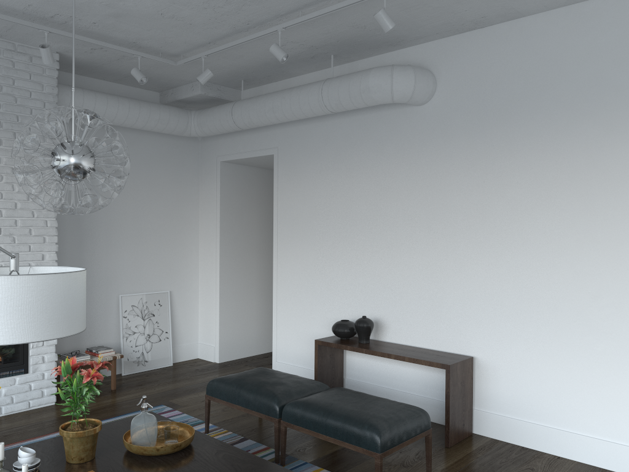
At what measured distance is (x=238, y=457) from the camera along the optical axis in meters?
2.88

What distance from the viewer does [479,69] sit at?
434cm

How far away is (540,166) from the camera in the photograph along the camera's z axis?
401 centimetres

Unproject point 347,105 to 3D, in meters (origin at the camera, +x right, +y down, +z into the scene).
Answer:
(0.29, -1.15, 4.78)

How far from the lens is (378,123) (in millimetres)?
4993

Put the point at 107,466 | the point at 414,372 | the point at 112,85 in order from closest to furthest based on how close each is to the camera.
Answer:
the point at 107,466
the point at 414,372
the point at 112,85

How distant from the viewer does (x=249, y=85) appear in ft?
19.9

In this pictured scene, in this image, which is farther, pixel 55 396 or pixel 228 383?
pixel 55 396

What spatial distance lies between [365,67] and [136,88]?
2739 millimetres

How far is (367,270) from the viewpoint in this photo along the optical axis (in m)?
5.08

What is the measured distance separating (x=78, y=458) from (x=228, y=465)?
2.53ft

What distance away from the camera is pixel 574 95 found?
3.85 m

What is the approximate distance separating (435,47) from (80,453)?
394 cm

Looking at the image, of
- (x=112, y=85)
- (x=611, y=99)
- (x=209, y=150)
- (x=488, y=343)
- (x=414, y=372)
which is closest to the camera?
(x=611, y=99)

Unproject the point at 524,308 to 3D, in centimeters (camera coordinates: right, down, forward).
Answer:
(158, 55, 409)

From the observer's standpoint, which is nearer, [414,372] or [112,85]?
[414,372]

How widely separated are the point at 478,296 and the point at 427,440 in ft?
4.21

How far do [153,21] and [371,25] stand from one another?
1.70 m

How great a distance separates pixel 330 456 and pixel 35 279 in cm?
284

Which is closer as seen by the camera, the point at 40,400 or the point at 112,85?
the point at 40,400

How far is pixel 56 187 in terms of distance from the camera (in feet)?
8.56

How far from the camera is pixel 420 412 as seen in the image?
139 inches

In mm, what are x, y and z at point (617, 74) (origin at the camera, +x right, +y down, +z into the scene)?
(2041, -1090, 3667)
